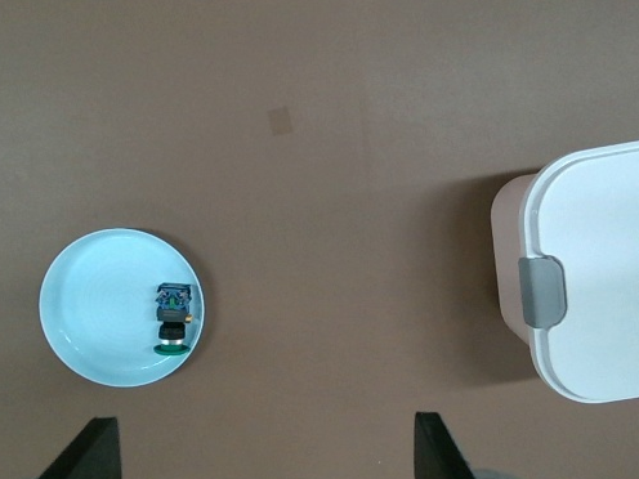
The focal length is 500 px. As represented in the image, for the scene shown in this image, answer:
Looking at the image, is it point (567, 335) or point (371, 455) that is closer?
point (567, 335)

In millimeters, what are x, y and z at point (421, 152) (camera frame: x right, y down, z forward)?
(119, -102, 586)

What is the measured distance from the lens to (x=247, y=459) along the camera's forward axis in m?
0.613

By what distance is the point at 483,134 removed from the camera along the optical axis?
589 millimetres

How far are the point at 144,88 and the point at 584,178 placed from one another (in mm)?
457

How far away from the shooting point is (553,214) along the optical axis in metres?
0.448

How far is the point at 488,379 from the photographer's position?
0.625 m

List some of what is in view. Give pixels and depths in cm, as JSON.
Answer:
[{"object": "box", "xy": [620, 267], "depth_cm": 45.4}, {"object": "blue plate", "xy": [92, 318], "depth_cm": 57.5}]

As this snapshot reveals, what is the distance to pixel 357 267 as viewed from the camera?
1.954ft

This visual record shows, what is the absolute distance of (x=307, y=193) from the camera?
581 mm

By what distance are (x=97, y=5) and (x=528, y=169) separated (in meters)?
0.528

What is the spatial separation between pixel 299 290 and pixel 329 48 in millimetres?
281

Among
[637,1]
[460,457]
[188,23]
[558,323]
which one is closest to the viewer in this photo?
[460,457]

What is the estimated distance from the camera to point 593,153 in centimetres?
44.2

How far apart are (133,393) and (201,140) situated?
0.312 metres

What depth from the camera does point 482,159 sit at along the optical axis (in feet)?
1.943

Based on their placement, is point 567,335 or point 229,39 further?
point 229,39

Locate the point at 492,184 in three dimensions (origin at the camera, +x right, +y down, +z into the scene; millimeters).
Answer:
(205, -65, 597)
